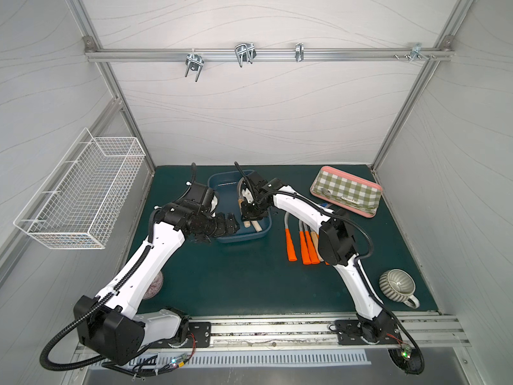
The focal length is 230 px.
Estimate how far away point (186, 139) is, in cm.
113.9
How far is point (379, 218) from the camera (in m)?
1.045
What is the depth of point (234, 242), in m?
0.953
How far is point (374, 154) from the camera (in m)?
1.225
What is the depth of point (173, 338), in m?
0.634
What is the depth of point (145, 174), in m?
1.218
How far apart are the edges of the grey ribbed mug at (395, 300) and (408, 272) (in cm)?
10.8
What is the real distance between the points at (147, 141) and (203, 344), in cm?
89.7
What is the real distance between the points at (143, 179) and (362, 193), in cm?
109.6
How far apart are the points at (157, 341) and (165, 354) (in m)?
0.045
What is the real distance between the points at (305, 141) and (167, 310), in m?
0.917
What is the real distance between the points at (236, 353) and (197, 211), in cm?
48.0
